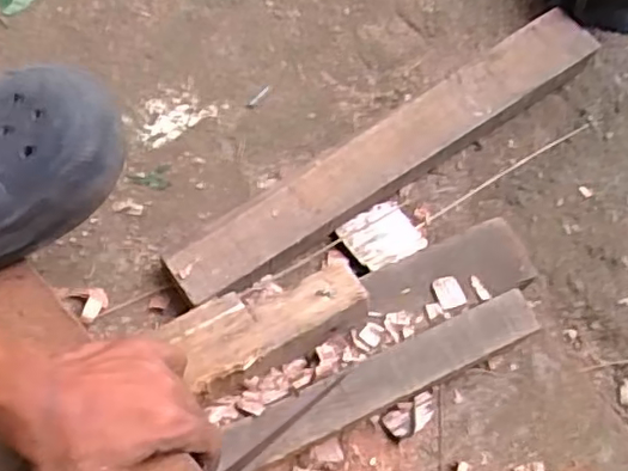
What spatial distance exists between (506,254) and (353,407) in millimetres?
181

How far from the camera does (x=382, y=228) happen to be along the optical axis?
63.0 cm

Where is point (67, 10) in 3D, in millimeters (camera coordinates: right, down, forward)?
(-242, -222, 705)

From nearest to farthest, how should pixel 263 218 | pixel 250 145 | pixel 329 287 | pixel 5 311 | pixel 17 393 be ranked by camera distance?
pixel 17 393 < pixel 5 311 < pixel 329 287 < pixel 263 218 < pixel 250 145

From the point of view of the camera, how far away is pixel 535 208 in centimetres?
66.1

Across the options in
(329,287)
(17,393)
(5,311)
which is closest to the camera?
(17,393)

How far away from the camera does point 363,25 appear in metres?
0.734

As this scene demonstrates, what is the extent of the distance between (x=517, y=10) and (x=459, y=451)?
453 millimetres

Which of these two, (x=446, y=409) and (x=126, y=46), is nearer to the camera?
(x=446, y=409)

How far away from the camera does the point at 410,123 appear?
25.25 inches

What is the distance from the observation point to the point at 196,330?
1.707 ft

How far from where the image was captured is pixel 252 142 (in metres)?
0.667

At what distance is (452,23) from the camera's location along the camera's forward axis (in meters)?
0.732

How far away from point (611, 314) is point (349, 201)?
9.86 inches

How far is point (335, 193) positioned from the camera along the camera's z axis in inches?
24.03

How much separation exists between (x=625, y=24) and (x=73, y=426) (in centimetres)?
64.6

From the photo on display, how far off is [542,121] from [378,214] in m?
0.198

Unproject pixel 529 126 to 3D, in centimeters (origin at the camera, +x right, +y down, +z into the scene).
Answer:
(20.8, -10.6, 69.8)

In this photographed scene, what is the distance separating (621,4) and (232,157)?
403 millimetres

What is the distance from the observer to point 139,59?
27.31 inches

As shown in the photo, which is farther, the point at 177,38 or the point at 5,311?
the point at 177,38

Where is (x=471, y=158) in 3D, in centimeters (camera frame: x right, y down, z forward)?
(14.9, -7.3, 68.4)

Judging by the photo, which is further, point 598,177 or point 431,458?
point 598,177
